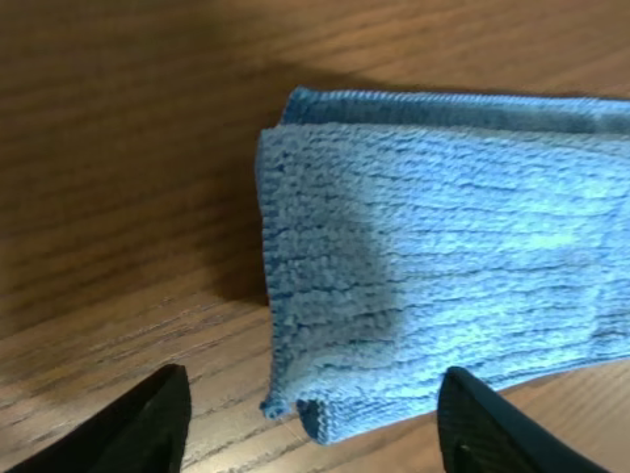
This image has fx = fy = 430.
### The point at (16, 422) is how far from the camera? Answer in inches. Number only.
4.4

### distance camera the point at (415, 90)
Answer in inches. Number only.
6.3

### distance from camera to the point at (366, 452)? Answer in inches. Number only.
6.0

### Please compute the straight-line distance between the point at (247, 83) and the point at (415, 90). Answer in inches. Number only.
2.5

